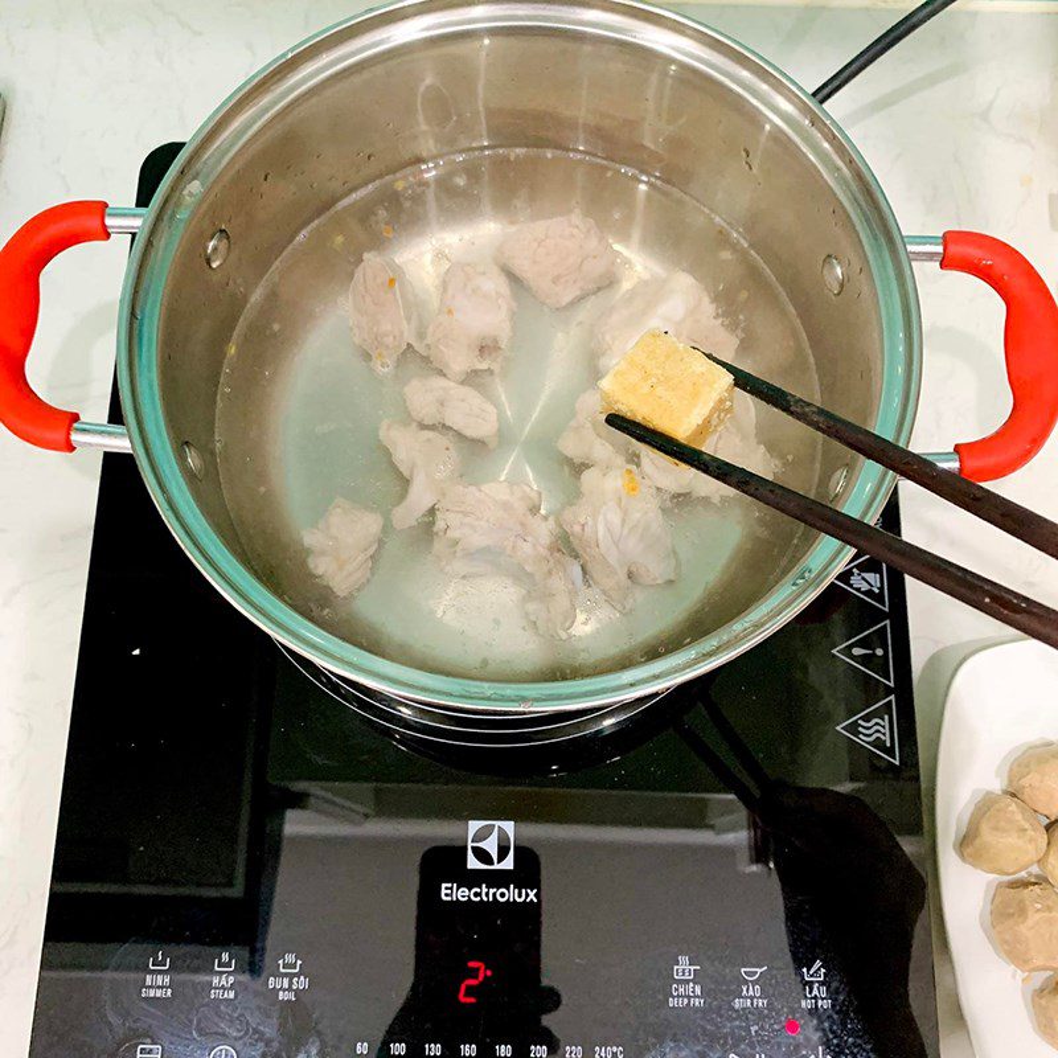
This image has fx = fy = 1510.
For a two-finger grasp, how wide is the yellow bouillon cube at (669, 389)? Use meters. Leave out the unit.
0.022
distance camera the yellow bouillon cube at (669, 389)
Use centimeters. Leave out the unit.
37.2
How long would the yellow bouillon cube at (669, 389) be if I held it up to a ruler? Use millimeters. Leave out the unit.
31
